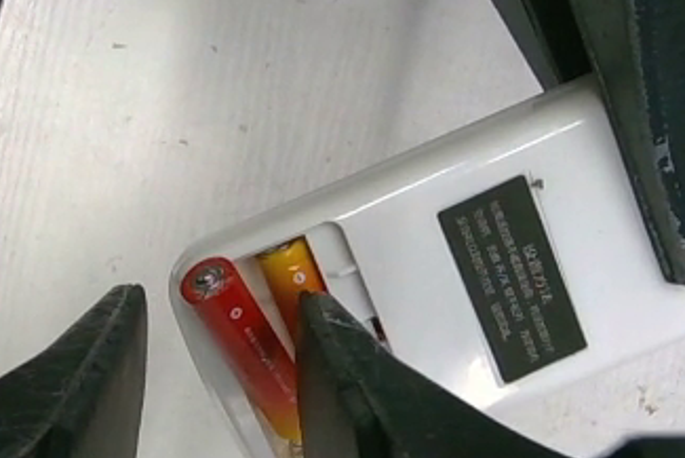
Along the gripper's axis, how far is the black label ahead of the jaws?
0.5 in
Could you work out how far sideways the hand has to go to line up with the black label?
right 2.0 in
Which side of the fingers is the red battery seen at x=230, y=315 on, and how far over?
right 0.1 in
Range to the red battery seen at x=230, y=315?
6.0 in
